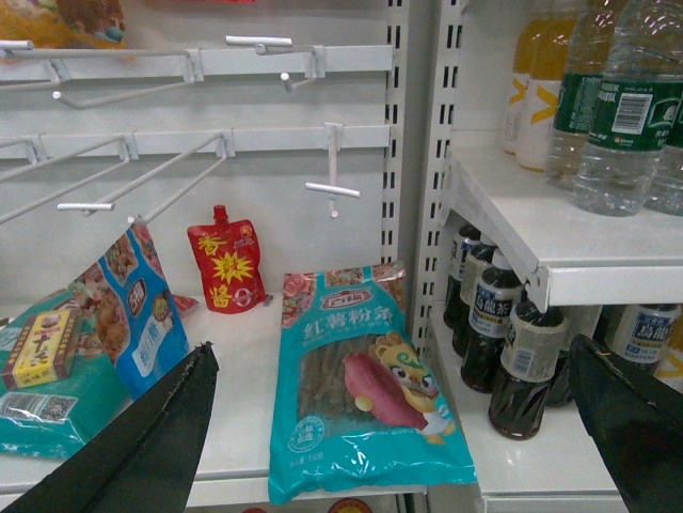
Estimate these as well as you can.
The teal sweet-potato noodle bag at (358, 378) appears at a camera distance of 49 centimeters.
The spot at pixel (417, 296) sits 77 centimeters from the camera.
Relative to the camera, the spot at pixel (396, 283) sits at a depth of 69 centimeters.
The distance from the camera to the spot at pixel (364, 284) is 68 centimeters.
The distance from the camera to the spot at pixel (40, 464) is 45 centimeters.
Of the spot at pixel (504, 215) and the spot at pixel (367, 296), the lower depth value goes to the spot at pixel (504, 215).
